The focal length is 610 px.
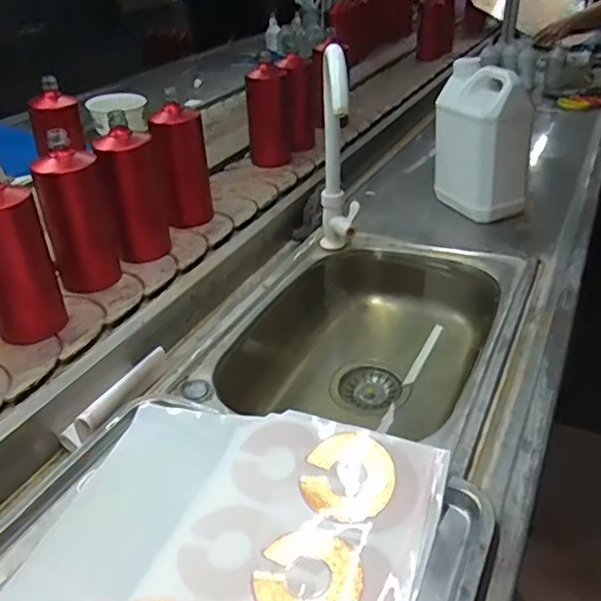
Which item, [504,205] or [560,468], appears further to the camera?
[560,468]

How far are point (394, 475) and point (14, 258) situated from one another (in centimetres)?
49.1

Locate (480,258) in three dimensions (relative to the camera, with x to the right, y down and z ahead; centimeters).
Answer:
(26.6, -6.3, 90.1)

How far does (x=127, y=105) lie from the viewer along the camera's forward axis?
155.2 centimetres

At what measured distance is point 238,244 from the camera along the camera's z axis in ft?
2.96

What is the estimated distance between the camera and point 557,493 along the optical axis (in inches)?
46.00

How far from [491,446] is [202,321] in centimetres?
43.9

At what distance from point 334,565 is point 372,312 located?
497mm

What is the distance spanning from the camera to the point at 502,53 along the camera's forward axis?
6.205 feet

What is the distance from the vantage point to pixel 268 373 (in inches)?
77.59

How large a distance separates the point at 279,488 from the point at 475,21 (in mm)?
2486

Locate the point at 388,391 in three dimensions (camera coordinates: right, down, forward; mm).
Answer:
(117, 121, 807)

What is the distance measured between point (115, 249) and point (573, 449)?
90.9cm

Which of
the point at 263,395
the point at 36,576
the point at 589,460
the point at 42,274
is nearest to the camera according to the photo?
the point at 36,576

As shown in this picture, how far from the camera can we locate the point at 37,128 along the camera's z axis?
110.3 centimetres

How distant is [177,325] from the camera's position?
2.637 feet

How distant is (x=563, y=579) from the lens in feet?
3.53

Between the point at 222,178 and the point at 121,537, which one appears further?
the point at 222,178

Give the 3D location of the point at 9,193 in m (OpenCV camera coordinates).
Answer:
(-0.328, -0.120, 0.688)

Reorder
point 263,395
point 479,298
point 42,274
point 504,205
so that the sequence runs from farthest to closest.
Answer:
point 263,395 > point 504,205 > point 479,298 > point 42,274

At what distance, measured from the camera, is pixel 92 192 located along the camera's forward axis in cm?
80.5

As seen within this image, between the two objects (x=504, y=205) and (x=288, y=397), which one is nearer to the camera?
(x=504, y=205)

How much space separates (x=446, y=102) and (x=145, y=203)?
0.51 meters
